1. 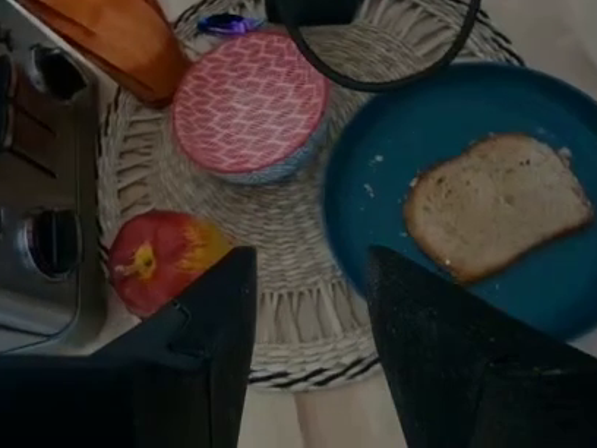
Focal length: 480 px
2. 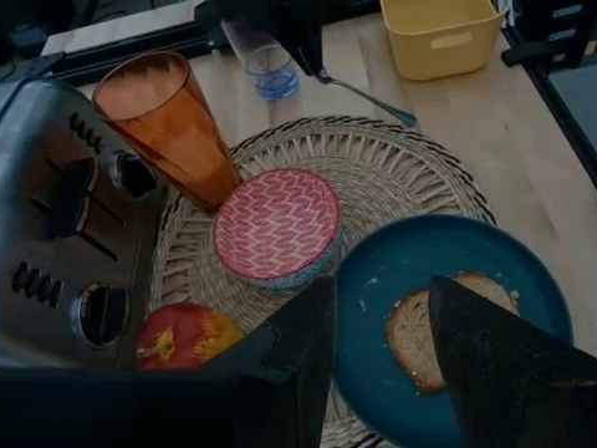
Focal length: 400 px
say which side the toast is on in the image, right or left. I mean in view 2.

Right.

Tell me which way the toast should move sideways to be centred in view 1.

Left.

